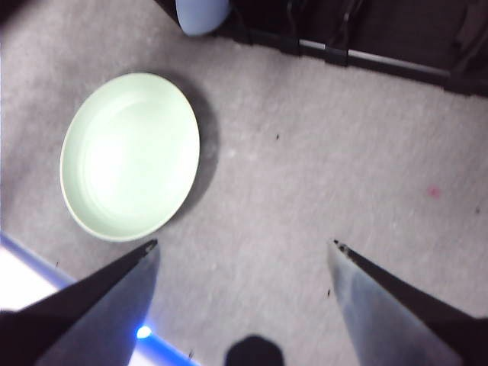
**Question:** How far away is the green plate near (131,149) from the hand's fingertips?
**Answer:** Estimated at 35.7 centimetres.

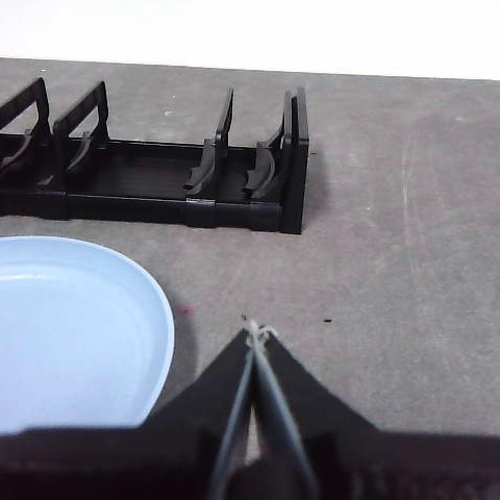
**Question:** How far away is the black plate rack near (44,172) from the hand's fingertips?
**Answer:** Estimated at 36.9 centimetres.

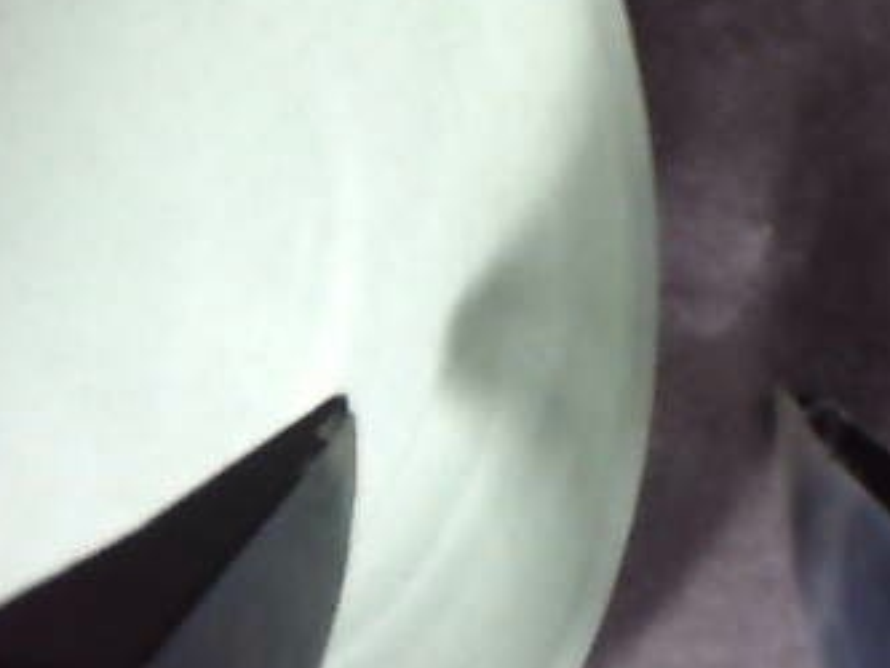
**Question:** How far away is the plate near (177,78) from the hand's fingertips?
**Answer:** Estimated at 7.3 centimetres.

